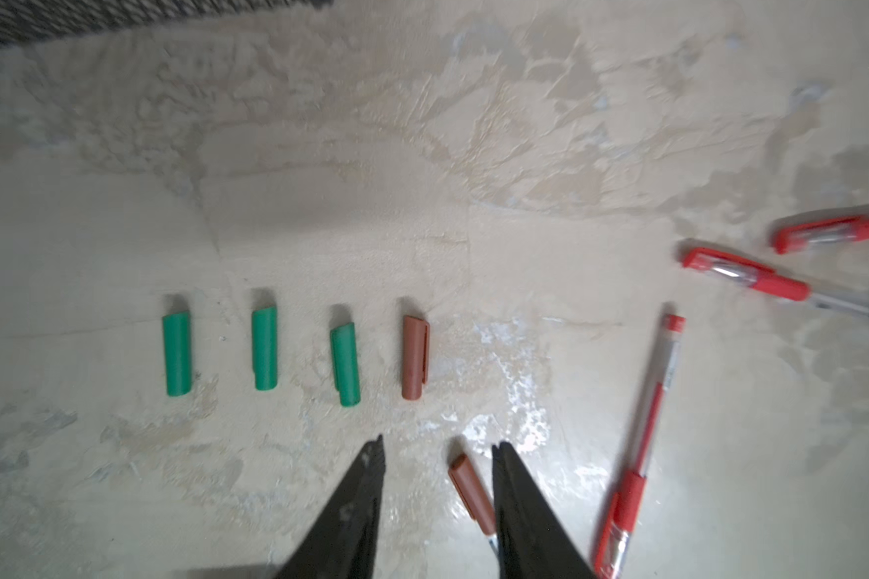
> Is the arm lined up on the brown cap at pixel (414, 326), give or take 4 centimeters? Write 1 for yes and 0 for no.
1
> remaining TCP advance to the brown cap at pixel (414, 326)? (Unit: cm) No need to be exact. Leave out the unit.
8
